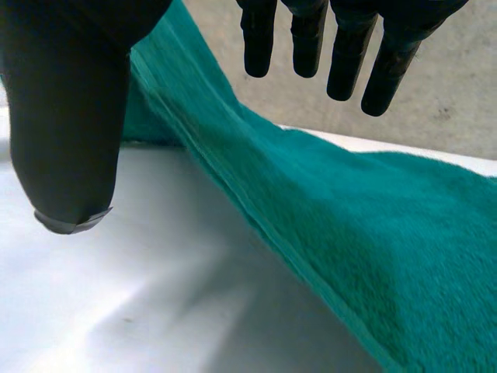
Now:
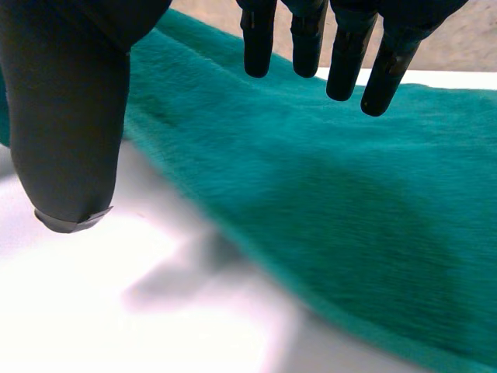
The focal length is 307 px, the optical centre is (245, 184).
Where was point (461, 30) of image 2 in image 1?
[415, 112]
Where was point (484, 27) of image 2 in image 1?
[434, 113]
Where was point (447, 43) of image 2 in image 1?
[404, 122]
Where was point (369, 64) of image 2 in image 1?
[334, 131]
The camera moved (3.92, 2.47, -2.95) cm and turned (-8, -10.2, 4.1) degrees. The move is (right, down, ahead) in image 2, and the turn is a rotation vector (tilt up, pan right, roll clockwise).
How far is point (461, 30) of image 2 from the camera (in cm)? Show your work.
In image 1: (415, 112)
Lens distortion: small
With the camera's turn undone = (415, 112) rotated by (8, 10.2, -4.1) degrees = (498, 35)
Parallax in x = 498 - 461 = 37 px
Pixels from centre = 498 - 245 = 253 px
Depth = (focal length * move right - pixels from centre * move ahead) / parallax = (307 * 3.92 - 253 * (-2.95)) / 37 = (1203.44 - (-746.35)) / 37 = 1949.79 / 37 = 52.7 cm
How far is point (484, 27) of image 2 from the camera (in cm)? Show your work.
In image 1: (434, 113)
Lens distortion: small
With the camera's turn undone = (434, 113) rotated by (8, 10.2, -4.1) degrees = (524, 33)
Parallax in x = 524 - 484 = 40 px
Pixels from centre = 524 - 245 = 279 px
Depth = (focal length * move right - pixels from centre * move ahead) / parallax = (307 * 3.92 - 279 * (-2.95)) / 40 = (1203.44 - (-823.05)) / 40 = 2026.49 / 40 = 50.7 cm
